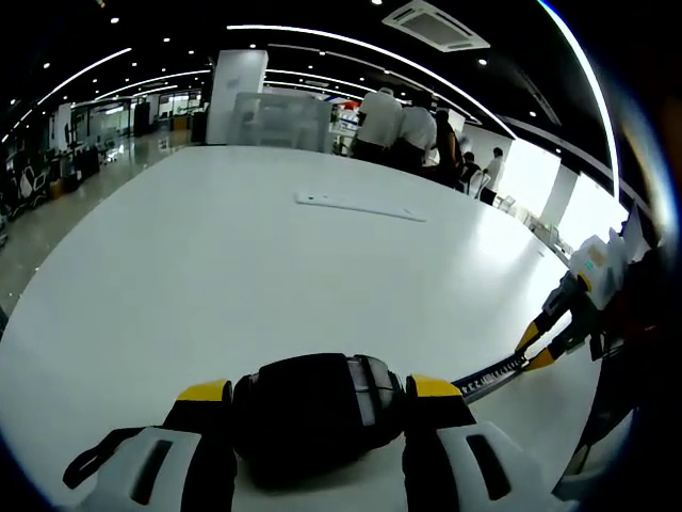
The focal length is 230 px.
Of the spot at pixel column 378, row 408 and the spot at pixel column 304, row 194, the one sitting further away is the spot at pixel column 304, row 194.
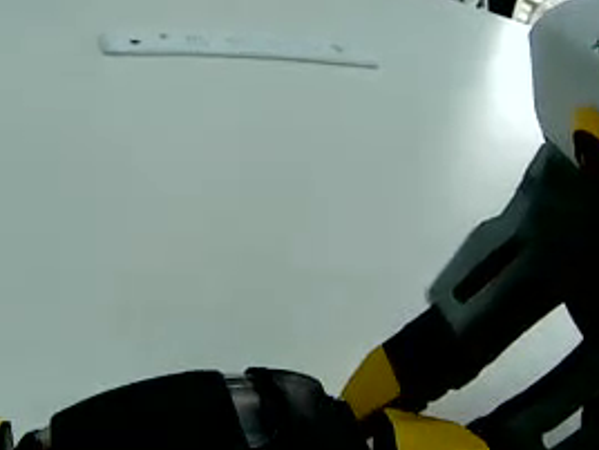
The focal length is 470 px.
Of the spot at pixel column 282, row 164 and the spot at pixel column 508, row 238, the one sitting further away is the spot at pixel column 282, row 164.
